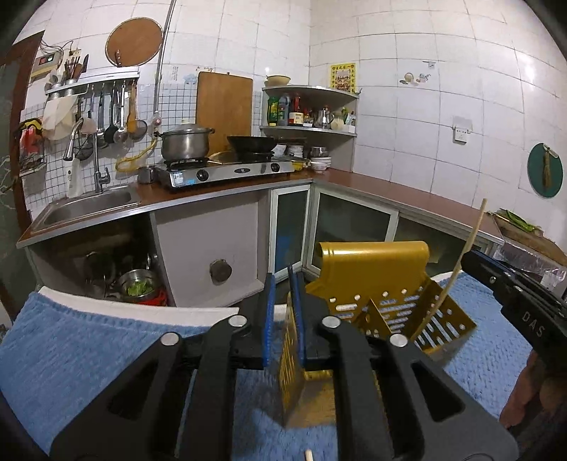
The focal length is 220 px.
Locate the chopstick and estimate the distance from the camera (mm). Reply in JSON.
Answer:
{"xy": [451, 281], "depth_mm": 146}

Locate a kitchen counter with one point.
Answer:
(390, 188)

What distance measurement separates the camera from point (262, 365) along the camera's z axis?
66 mm

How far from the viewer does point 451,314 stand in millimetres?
146

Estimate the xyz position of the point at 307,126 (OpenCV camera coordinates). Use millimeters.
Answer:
(180, -741, 1504)

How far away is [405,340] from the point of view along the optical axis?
6.3 cm

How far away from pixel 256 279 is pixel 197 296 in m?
0.413

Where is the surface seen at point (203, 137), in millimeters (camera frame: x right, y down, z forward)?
(-385, -427, 944)

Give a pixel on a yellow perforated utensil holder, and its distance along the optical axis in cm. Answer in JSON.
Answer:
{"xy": [386, 301], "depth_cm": 17.8}

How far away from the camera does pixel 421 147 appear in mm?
1237

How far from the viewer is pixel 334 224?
1.285m

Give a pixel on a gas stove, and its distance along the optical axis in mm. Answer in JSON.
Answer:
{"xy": [227, 170], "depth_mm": 970}

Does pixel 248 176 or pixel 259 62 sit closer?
pixel 248 176

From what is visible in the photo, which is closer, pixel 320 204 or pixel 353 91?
pixel 320 204

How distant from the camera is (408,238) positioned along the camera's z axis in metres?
0.971

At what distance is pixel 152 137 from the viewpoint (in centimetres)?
105.9

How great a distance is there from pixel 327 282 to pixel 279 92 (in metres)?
1.673

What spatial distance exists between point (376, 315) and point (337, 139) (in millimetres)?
1768

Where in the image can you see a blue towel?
(89, 340)

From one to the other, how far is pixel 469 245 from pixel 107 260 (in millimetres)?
1279

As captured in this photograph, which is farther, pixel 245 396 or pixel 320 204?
pixel 320 204

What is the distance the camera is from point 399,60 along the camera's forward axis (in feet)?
3.617
